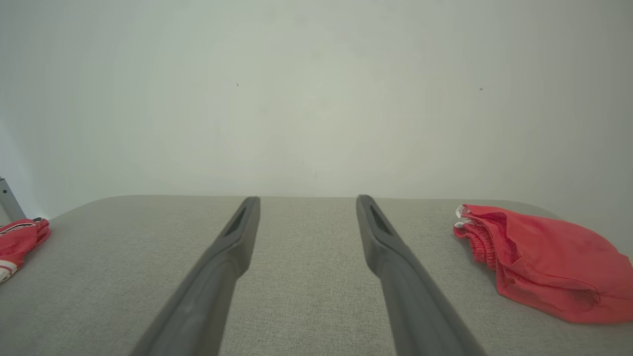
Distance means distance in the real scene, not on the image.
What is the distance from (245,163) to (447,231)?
54.2 cm

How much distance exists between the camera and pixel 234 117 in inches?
25.75

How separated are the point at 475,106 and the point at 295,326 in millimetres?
589

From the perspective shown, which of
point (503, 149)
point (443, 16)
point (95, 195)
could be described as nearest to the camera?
point (443, 16)

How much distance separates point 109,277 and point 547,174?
0.881m

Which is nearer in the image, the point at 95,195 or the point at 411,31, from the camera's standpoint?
the point at 411,31

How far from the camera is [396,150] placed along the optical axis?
1.994ft

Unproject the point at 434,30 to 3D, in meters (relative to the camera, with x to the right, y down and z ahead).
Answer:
(0.251, -0.353, 0.505)

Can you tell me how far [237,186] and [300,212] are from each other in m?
0.346

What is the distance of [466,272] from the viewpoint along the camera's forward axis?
28.9 centimetres

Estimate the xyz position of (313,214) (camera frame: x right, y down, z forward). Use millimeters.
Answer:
(-6, 32, 447)

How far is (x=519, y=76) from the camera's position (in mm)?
503

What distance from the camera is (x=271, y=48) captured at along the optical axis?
0.576m

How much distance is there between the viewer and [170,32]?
602mm

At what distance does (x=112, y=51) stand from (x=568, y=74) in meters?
1.121

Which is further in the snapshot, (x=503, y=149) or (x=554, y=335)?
(x=503, y=149)

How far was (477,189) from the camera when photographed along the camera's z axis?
60.4cm

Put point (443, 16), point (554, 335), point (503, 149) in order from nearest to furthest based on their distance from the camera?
point (554, 335) < point (443, 16) < point (503, 149)

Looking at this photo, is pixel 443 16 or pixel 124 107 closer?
pixel 443 16

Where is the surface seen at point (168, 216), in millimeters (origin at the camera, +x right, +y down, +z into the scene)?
(-290, 39, 473)

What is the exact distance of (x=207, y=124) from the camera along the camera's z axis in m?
0.675

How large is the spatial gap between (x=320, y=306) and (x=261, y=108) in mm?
531

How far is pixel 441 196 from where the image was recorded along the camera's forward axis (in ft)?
2.060
